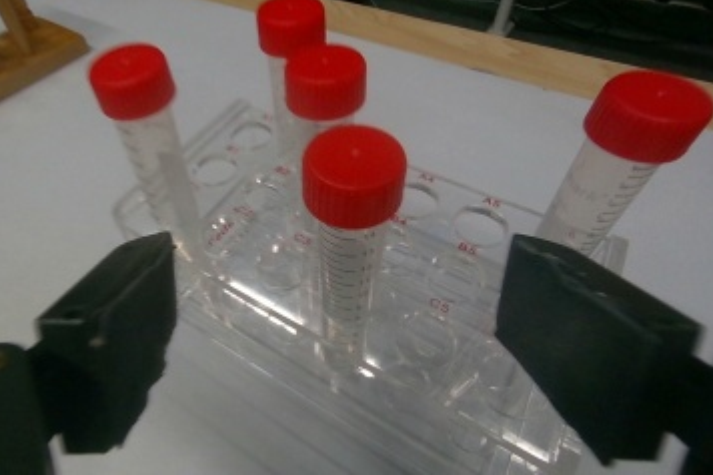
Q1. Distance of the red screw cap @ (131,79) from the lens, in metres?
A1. 0.108

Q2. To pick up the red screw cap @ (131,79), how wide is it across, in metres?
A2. 0.019

